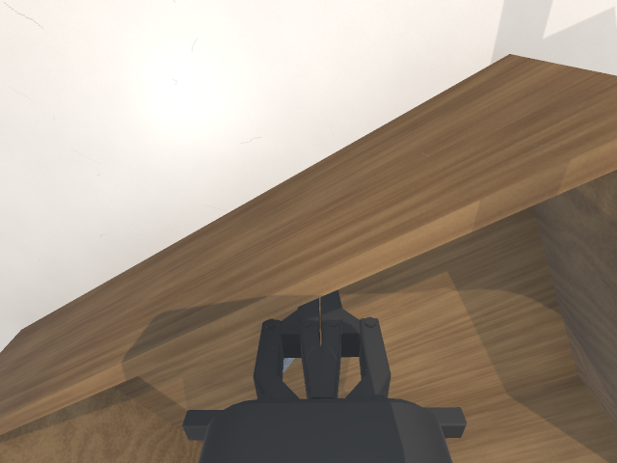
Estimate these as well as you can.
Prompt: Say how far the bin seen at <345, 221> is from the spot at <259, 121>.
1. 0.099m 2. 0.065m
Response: 2

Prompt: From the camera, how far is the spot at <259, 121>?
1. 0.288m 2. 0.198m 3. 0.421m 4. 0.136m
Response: 4

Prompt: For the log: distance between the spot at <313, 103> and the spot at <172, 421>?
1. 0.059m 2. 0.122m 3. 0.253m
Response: 3

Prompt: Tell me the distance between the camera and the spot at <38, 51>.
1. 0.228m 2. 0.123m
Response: 2

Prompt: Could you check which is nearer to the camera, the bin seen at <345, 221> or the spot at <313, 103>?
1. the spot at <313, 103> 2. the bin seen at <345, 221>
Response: 2

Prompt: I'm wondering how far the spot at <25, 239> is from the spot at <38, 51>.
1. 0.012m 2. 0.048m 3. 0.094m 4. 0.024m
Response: 3

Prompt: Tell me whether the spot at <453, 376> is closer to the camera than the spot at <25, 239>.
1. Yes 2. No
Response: 2

